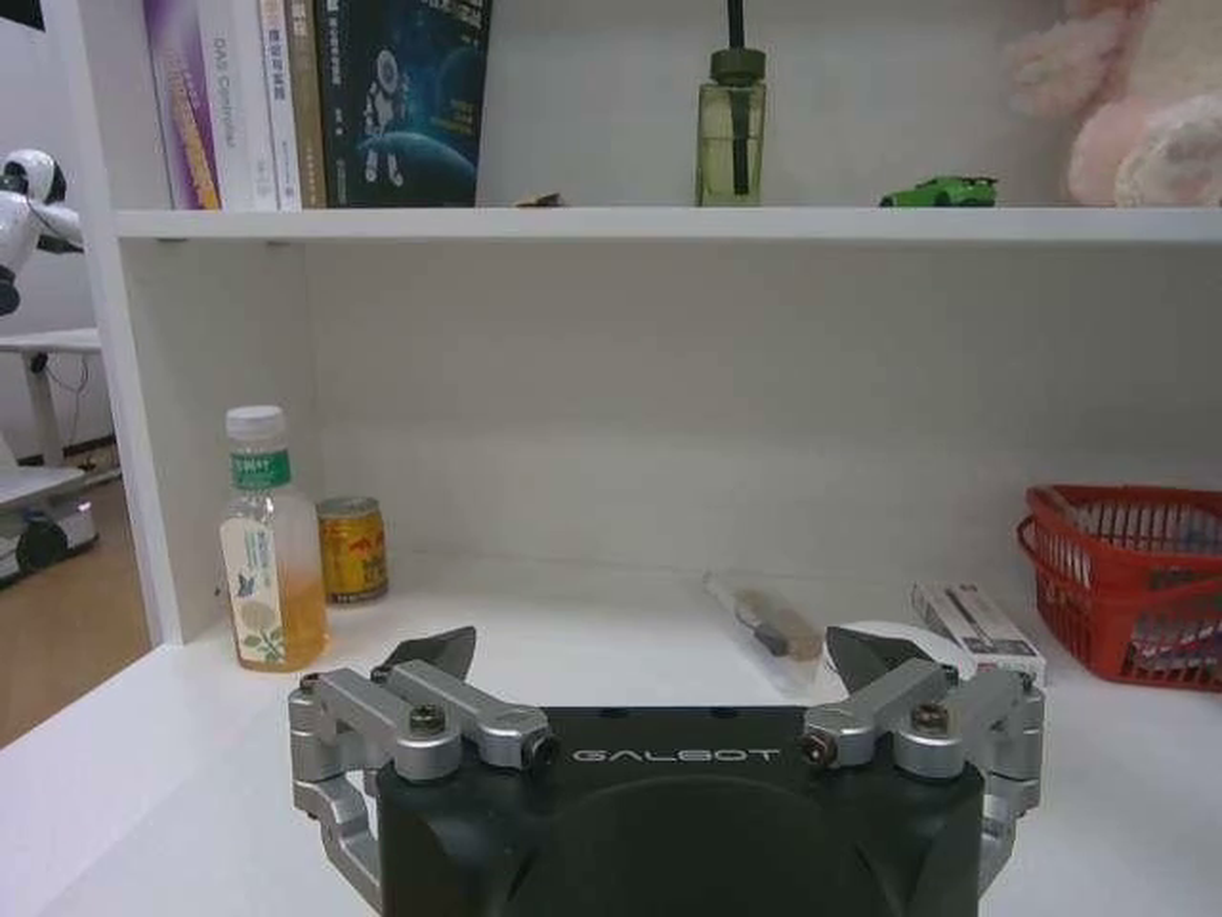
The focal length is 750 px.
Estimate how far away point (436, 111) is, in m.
0.638
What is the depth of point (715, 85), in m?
0.530
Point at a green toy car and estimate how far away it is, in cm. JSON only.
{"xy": [940, 191], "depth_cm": 49.4}
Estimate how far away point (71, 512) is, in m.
2.675
